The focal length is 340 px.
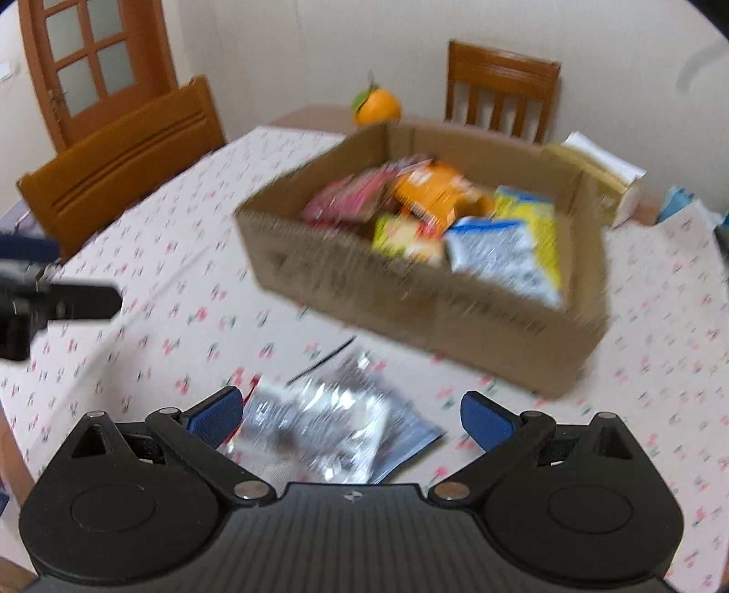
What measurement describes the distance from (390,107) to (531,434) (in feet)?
1.73

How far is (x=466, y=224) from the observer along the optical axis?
0.26 metres

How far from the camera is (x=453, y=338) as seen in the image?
0.20 meters

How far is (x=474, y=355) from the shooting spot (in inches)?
8.13

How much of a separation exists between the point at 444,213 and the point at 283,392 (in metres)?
0.19

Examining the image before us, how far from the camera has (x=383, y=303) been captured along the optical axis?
214 millimetres

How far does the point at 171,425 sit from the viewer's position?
0.08 meters

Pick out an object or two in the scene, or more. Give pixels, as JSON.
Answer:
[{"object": "door", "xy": [91, 59]}]

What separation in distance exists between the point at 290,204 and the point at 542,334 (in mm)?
219

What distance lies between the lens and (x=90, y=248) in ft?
1.16

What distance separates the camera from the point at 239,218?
8.79 inches

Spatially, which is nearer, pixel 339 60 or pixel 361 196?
pixel 361 196

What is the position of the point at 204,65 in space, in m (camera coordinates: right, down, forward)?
(-0.824, -1.370, 1.384)

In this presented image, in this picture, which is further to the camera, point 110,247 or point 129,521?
point 110,247

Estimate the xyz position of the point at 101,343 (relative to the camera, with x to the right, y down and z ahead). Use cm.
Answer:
(-23.3, 2.9, 25.1)

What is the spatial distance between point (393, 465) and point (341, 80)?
57.24 inches

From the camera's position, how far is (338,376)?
209 millimetres

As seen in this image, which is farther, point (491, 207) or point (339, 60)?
point (339, 60)
